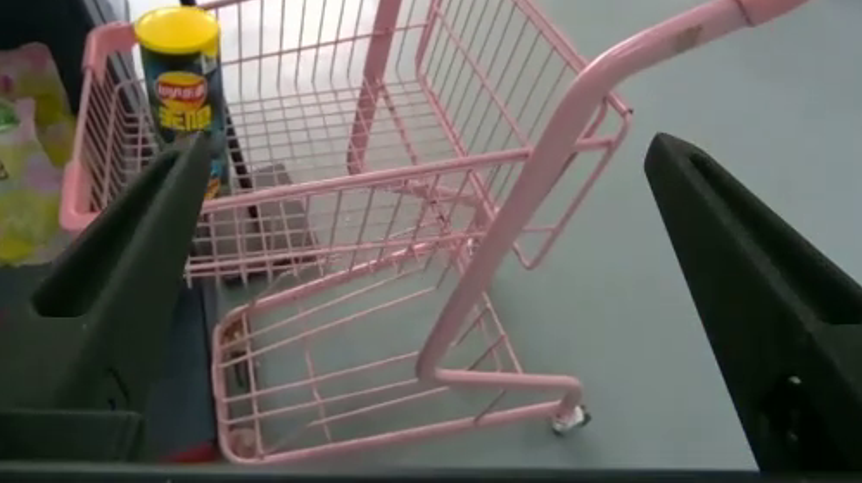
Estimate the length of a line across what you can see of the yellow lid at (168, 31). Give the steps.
Actual size ~ 6.6 cm
Opposite edges: (135, 31), (218, 31)
Size in pixels = 218 - 135 = 83 px
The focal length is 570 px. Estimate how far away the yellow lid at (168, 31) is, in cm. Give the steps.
Depth = focal length * actual size / size in pixels = 570 * 6.6 / 83 = 45.3 cm
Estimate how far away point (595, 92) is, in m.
0.405
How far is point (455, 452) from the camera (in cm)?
102.1
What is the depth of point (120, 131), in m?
0.626
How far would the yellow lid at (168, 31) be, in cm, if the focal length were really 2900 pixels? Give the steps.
Depth = focal length * actual size / size in pixels = 2900 * 6.6 / 83 = 230.6 cm
